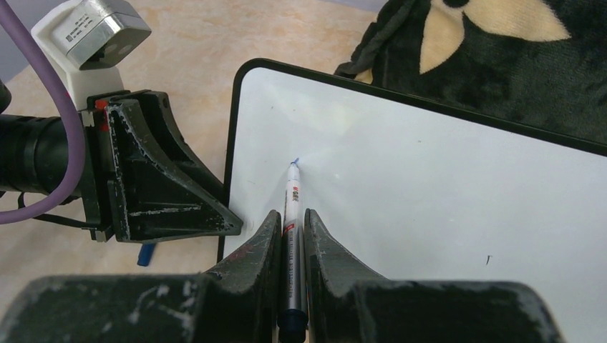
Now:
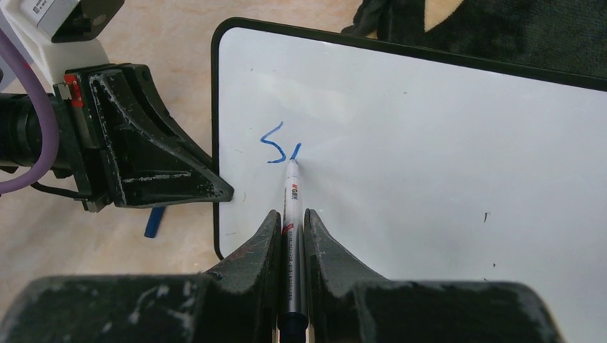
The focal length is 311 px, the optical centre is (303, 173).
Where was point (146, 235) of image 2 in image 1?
[139, 263]
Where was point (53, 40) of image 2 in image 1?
[80, 68]
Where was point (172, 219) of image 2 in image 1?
[167, 247]
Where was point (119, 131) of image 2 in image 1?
[131, 163]
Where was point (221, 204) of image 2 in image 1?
[228, 237]
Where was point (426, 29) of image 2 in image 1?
[421, 72]
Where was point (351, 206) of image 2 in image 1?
[365, 239]
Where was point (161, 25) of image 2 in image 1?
[155, 48]
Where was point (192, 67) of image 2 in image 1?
[187, 91]
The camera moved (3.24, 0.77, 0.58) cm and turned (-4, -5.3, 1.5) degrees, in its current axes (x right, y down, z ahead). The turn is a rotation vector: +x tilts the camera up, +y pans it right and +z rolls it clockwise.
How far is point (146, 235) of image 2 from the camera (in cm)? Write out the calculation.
Same point in image 1: (139, 263)
Lens distortion: small
Without the rotation = (139, 263) rotated by (4, 5.3, -1.5) degrees = (179, 240)
Disparity in x = 179 − 146 = 33 px
Pixels from centre = 179 − 303 = -124 px
Depth = (focal length × move right − pixels from centre × move ahead) / disparity = (311 × 3.24 − (-124) × 0.58) / 33 = (1007.64 − (-71.92)) / 33 = 1079.56 / 33 = 32.7 cm
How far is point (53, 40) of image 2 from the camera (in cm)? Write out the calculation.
Same point in image 1: (80, 68)
Lens distortion: small
Without the rotation = (80, 68) rotated by (4, 5.3, -1.5) degrees = (113, 56)
Disparity in x = 113 − 53 = 60 px
Pixels from centre = 113 − 303 = -190 px
Depth = (focal length × move right − pixels from centre × move ahead) / disparity = (311 × 3.24 − (-190) × 0.58) / 60 = (1007.64 − (-110.2)) / 60 = 1117.84 / 60 = 18.6 cm
